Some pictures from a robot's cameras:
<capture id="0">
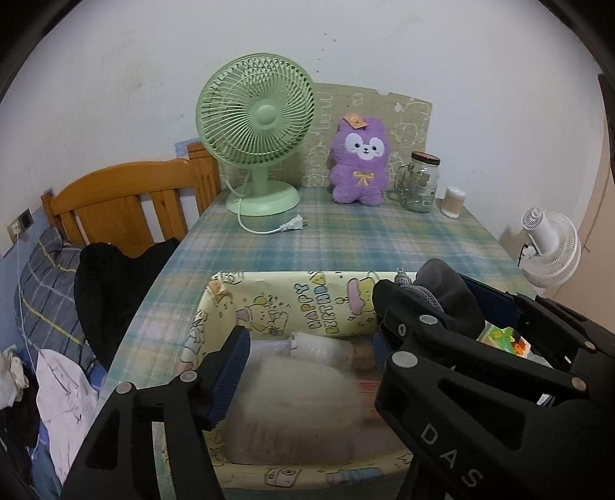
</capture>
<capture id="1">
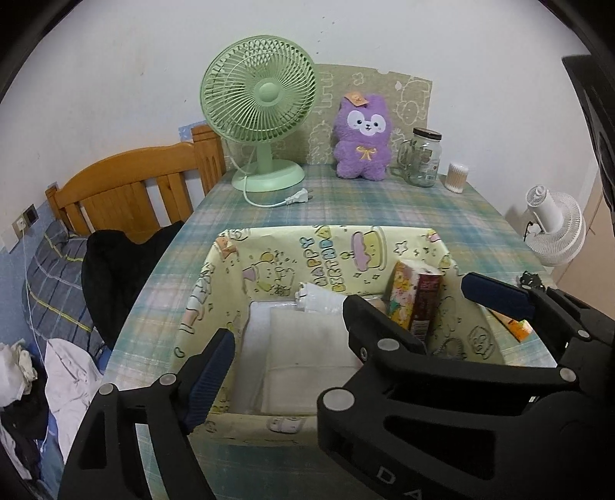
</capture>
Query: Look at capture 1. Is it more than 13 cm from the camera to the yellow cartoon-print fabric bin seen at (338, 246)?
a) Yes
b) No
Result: a)
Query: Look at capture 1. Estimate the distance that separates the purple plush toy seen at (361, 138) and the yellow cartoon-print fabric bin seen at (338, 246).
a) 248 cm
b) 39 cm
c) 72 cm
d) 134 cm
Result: b)
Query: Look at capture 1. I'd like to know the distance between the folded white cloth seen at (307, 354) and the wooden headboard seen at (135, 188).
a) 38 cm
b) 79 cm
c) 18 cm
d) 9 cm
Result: b)
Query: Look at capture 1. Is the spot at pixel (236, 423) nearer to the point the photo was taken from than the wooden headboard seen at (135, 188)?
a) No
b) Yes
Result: b)
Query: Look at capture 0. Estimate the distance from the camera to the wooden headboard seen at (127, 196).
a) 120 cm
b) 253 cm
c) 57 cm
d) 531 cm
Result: c)
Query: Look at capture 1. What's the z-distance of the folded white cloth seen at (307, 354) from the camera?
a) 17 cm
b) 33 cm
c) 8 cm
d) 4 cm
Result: a)
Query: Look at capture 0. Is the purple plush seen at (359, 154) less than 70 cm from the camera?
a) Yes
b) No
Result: a)
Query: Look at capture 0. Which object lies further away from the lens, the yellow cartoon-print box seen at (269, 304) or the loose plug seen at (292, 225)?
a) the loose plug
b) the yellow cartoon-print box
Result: a)
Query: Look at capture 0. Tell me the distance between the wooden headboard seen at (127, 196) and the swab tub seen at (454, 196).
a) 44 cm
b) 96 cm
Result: b)
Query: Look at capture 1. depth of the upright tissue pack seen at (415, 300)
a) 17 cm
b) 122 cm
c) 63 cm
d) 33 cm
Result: a)
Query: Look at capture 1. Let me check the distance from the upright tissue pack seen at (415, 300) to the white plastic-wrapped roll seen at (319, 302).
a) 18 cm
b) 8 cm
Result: b)
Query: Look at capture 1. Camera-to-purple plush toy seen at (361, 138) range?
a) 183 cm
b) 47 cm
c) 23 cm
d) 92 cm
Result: b)
